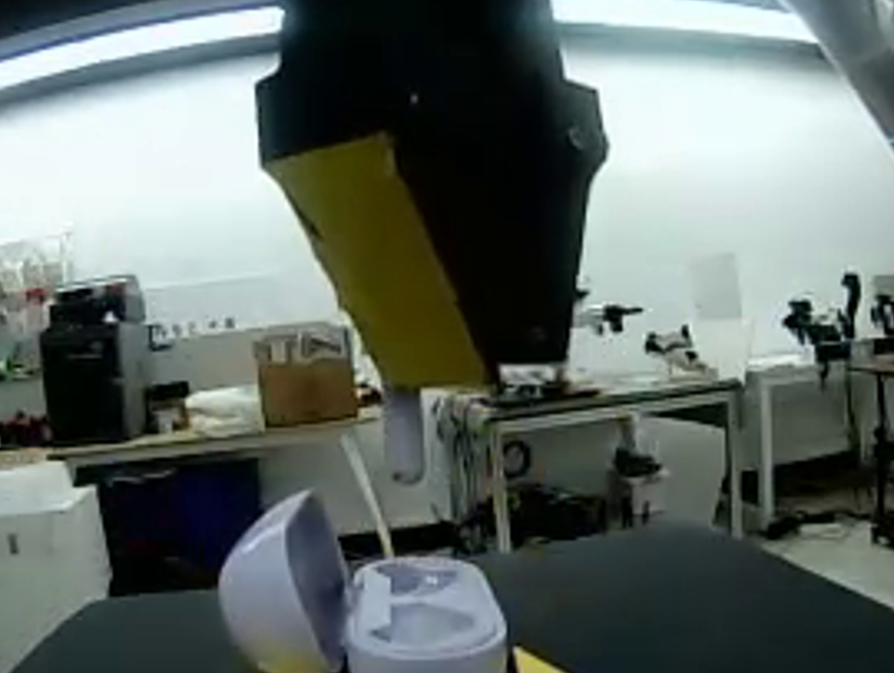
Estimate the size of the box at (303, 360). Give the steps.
Real span: about 34.2 cm
Opposite edges: (299, 326), (311, 421)
Span in pixels = sqrt((311 - 299)^2 + (421 - 326)^2) = 96 px
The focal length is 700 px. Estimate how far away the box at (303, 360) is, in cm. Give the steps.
Depth = focal length * real span / span in pixels = 700 * 34.2 / 96 = 249.4 cm
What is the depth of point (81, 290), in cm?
258.2
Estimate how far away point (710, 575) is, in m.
0.583
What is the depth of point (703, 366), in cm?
251.7
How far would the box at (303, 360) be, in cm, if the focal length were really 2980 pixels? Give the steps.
Depth = focal length * real span / span in pixels = 2980 * 34.2 / 96 = 1061.6 cm
